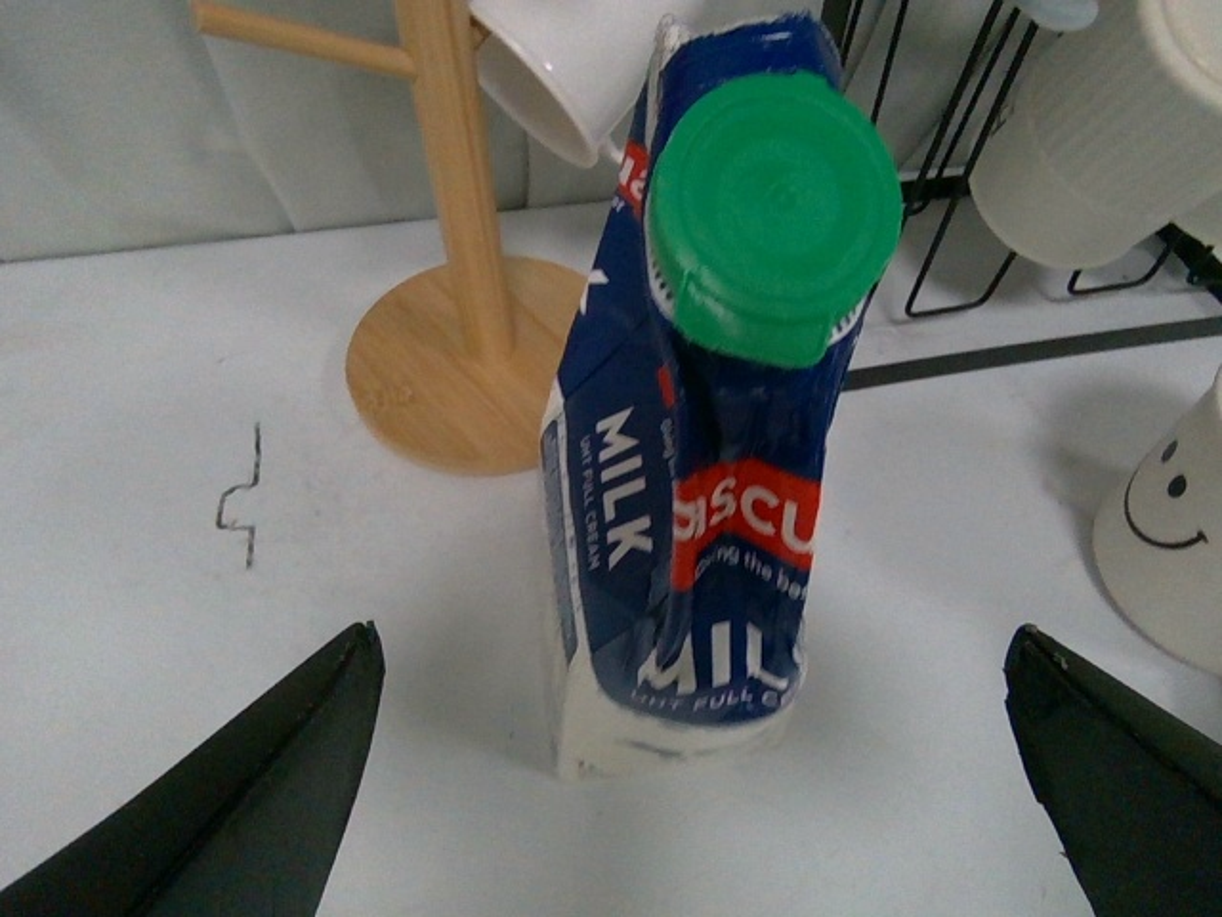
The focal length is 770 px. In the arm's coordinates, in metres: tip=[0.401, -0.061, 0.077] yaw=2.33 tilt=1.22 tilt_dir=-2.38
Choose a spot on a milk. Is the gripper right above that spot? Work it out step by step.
Milk: at (736, 480)
Where the gripper would land: (628, 886)
Gap right in the picture ≈ 0.009 m
Gap up in the picture ≈ 0.021 m
Picture right, in the arm's axes = (cos(yaw), sin(yaw)) = (cos(2.33), sin(2.33)) = (-0.688, 0.725)
Picture up, in the arm's axes = (-sin(yaw), cos(yaw)) = (-0.725, -0.688)
Move = gap right * picture right + gap up * picture up = 0.009 * (-0.688, 0.725) + 0.021 * (-0.725, -0.688) = (-0.021, -0.008) m
New position = tip + move = (0.401, -0.061) + (-0.021, -0.008) = (0.380, -0.069) m
Distance to move = sqrt((-0.021)^2 + (-0.008)^2) = 0.022 m
Lined up (within 0.02 m)? 0.022 >= 0.02, so no
